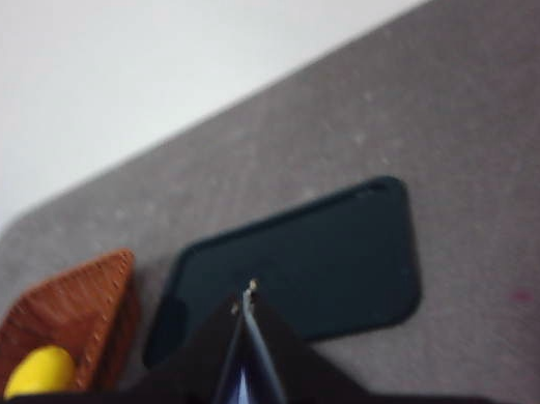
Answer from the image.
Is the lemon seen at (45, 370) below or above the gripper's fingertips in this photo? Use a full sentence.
The lemon seen at (45, 370) appears below the gripper's fingertips in the photo.
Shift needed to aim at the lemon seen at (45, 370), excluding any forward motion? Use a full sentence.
Aiming the tool tip at the lemon seen at (45, 370) without moving forward requires 18.3 cm left and 21.9 cm down.
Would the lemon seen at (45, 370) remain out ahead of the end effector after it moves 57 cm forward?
No.
